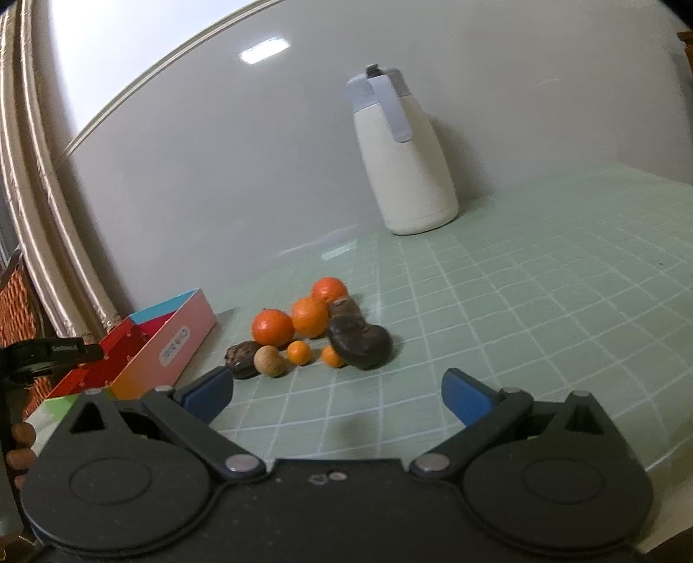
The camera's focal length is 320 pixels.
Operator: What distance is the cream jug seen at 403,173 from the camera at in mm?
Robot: ~434 millimetres
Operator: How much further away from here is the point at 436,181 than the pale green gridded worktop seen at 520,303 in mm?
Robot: ~213 millimetres
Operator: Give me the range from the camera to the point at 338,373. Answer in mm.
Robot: ~241 millimetres
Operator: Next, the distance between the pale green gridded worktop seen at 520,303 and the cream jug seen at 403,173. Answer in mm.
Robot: ~280 millimetres
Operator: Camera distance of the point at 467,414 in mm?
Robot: ~104 millimetres
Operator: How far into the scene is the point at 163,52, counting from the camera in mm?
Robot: ~499 millimetres
